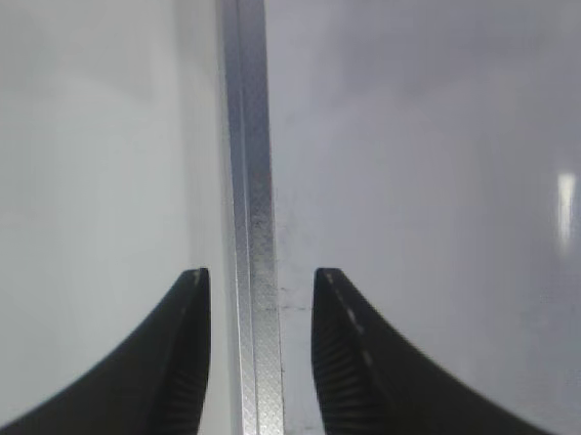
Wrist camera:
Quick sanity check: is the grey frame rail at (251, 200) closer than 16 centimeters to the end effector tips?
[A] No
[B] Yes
[B]
